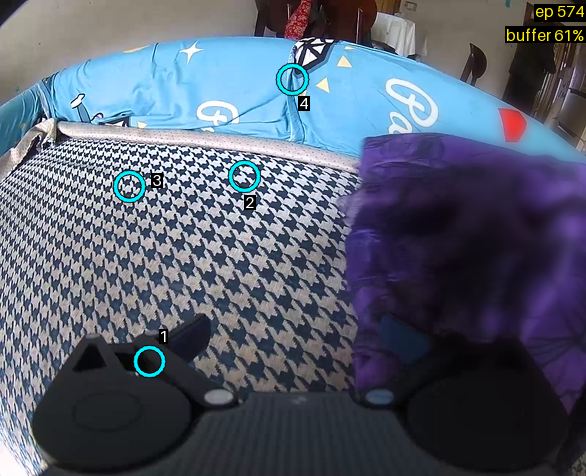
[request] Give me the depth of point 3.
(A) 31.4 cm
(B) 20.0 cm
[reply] A
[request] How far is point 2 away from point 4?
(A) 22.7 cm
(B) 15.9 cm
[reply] B
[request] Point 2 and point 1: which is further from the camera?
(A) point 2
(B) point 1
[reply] A
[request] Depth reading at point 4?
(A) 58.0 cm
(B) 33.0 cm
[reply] B
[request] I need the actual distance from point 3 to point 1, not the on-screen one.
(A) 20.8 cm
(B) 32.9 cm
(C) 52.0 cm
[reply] B
